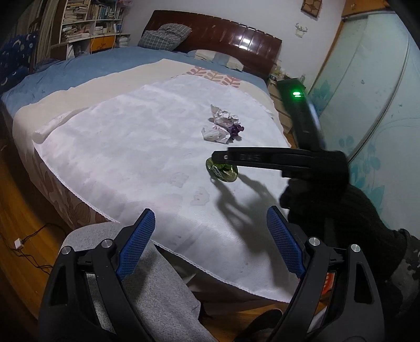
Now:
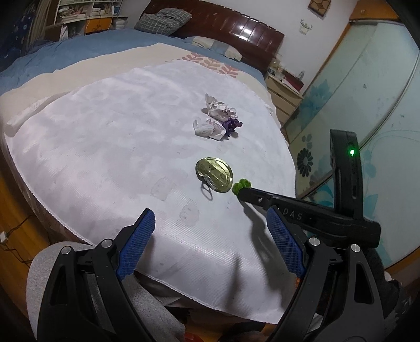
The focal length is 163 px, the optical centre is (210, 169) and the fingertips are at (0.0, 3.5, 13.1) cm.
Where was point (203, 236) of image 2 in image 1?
[212, 213]
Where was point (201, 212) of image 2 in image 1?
[211, 195]
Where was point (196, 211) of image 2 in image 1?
[207, 194]
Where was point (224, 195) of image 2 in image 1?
[230, 184]
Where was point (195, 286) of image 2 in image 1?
[207, 258]
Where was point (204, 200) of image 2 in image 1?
[213, 187]
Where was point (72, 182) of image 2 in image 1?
[102, 177]
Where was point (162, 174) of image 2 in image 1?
[177, 169]
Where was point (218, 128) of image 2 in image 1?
[223, 133]
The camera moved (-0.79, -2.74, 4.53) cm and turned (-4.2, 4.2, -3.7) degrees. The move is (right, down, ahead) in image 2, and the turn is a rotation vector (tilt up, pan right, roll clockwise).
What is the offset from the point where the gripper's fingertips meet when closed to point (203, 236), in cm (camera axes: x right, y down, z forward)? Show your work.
Match in image 1: (212, 213)
Lens distortion: too large to triangulate
Depth ≈ 15.5 cm
Right of the camera ≈ -0.7 cm
Down from the camera ≈ 6.9 cm
From the fingertips = (right, down, depth) − fingertips = (-0.7, 6.9, 15.5) − (0.0, 3.5, 13.1) = (-0.7, 3.4, 2.4) cm
Would closing now pinch that exact spot? no
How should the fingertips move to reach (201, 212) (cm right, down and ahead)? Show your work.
Match in image 1: (211, 195)
Lens distortion: small
Corrected for the turn = (211, 195) rotated by (4.2, -4.2, 3.7) degrees = (198, 183)
Disparity in y = 183 − 212 = -29 px
Pixels from centre = 183 − 169 = 14 px
Depth = (focal length × move down − pixels from centre × move ahead) ÷ disparity = (163 × (-2.74) − 14 × 4.53) ÷ (-29) = (-446.62 − 63.42) ÷ (-29) = -510.04 ÷ (-29) = 17.6 cm
Right of the camera ≈ -0.9 cm
Down from the camera ≈ 4.8 cm
From the fingertips = (right, down, depth) − fingertips = (-0.9, 4.8, 17.6) − (0.0, 3.5, 13.1) = (-0.9, 1.3, 4.5) cm
Would closing now pinch that exact spot? no
